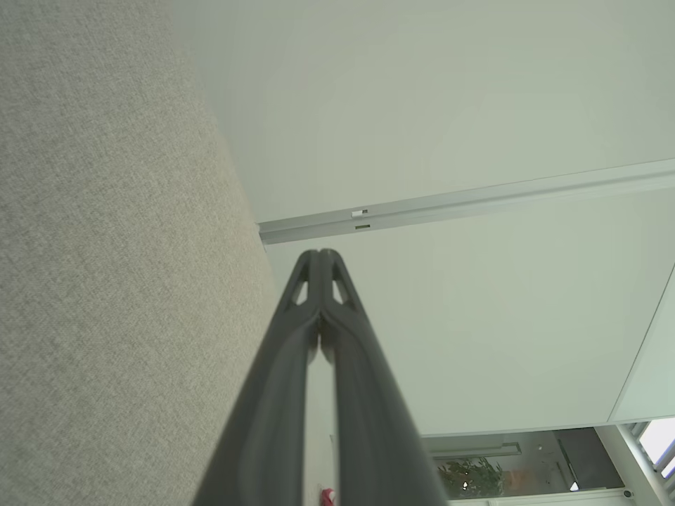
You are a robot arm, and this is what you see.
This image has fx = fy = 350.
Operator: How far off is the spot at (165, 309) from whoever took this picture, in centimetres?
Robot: Approximately 22.0 centimetres
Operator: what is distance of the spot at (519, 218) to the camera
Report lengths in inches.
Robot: Approximately 30.0 inches
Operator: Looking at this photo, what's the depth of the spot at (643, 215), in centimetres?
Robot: Approximately 73.8 centimetres
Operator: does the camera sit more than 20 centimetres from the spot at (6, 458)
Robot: No
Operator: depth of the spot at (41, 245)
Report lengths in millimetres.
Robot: Approximately 140 millimetres
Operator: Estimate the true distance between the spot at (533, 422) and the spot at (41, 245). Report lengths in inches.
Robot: Approximately 56.8 inches
